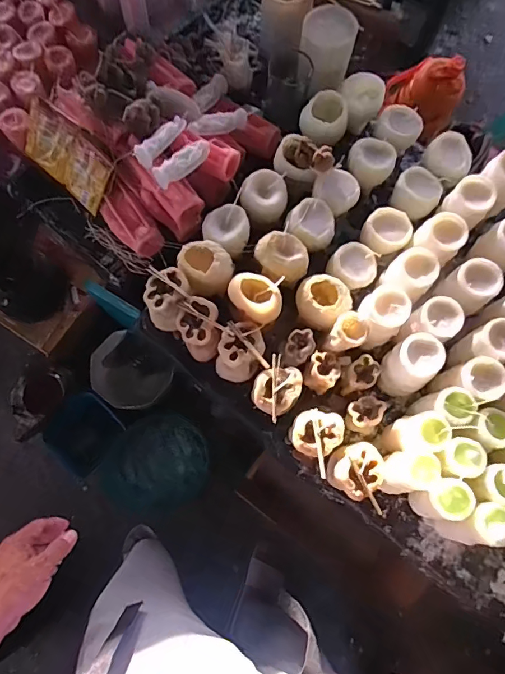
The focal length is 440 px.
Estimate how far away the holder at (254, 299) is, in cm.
64.2
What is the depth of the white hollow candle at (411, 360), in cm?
64.5
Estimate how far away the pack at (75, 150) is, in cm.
73.1
